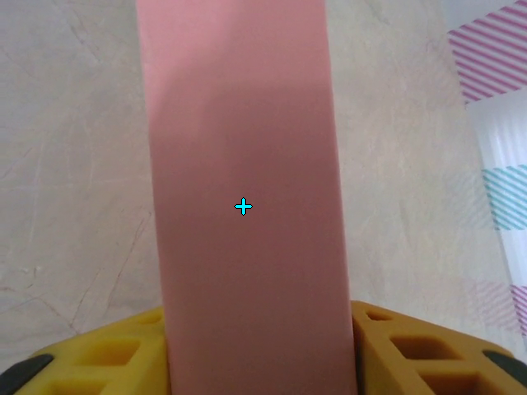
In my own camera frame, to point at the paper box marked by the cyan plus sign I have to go up.
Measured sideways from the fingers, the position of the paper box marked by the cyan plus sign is 0.5 cm left.
